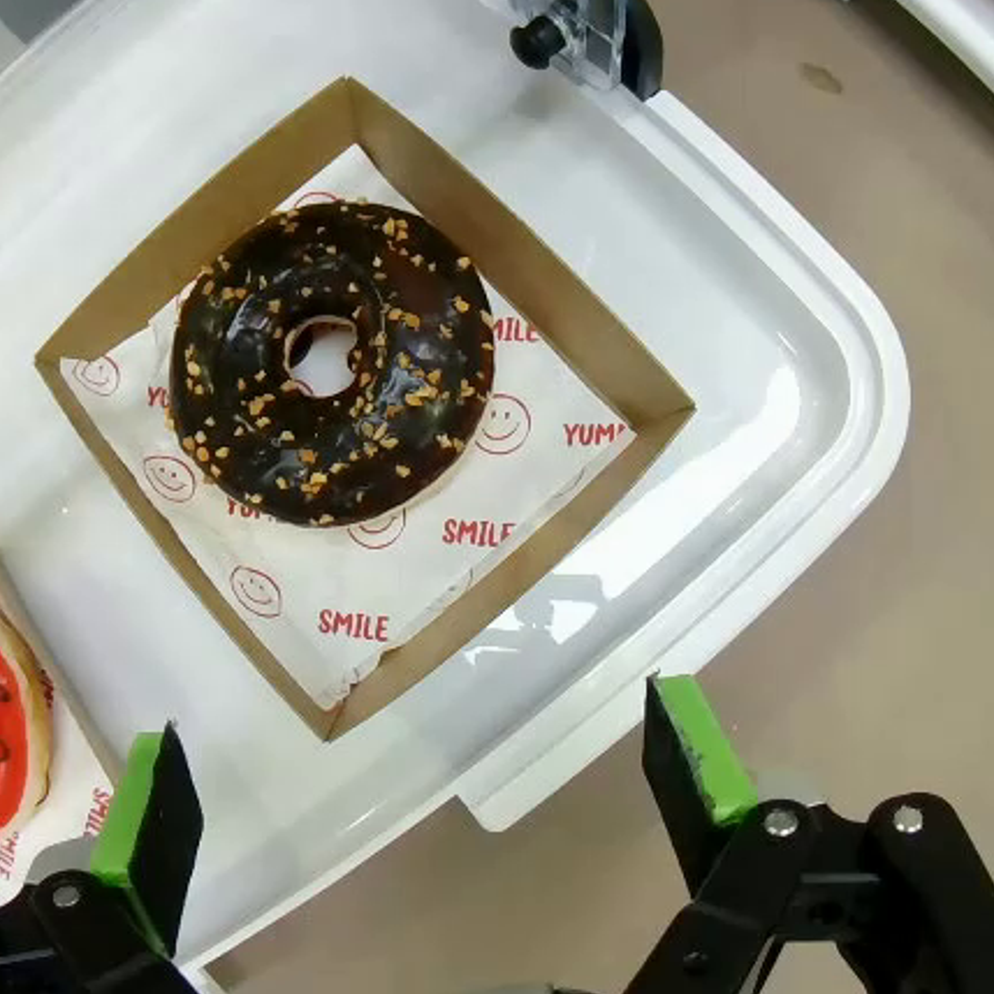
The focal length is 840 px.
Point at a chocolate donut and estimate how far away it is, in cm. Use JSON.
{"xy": [297, 455], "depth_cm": 21.2}
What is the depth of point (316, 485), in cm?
21.1
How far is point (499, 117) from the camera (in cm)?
24.8
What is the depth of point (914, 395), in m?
0.229
